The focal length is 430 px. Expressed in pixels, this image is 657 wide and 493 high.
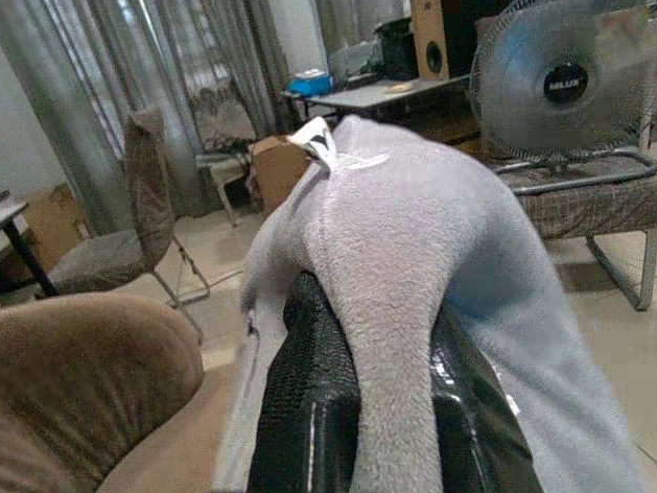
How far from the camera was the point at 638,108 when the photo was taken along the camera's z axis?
1.053 meters

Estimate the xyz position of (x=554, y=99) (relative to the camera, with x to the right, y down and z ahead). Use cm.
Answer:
(55.3, -36.0, 104.1)

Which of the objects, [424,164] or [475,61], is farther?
[475,61]

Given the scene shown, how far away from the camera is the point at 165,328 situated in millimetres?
811

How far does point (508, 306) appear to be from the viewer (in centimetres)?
10.9

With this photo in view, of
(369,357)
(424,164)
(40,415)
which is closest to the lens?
(369,357)

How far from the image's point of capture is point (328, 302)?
0.230 feet

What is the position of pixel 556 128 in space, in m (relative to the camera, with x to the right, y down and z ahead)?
(0.595, -0.307, 1.110)

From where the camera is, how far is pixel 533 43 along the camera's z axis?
103.4cm

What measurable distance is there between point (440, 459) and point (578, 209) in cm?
120.5

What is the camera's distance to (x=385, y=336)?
6.3 centimetres

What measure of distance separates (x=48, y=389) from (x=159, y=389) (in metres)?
0.175

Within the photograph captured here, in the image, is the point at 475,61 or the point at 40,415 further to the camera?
the point at 475,61

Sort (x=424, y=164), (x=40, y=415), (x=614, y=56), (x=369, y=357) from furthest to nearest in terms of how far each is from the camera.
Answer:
1. (x=614, y=56)
2. (x=40, y=415)
3. (x=424, y=164)
4. (x=369, y=357)

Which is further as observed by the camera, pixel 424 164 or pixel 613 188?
pixel 613 188

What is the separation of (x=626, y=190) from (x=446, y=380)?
1.229 metres

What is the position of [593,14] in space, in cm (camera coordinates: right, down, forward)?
(62.2, -54.5, 99.8)

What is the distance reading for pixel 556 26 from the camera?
1.015 m

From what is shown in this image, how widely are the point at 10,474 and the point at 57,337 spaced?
0.640 ft

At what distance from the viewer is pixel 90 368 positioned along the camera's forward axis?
719 mm

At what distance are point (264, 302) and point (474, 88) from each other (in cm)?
119.3

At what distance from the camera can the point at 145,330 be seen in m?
0.776

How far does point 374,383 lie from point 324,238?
0.085 feet
